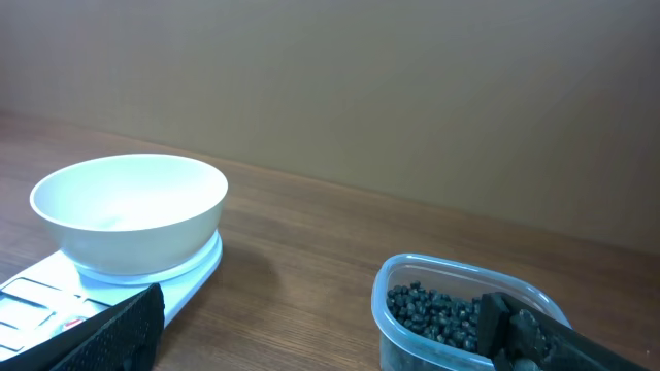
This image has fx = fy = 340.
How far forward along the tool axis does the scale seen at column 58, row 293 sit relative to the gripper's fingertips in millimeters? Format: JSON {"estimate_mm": 155}
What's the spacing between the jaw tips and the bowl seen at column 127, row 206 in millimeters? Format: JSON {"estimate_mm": 371}
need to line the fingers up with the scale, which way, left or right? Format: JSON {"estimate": "left"}
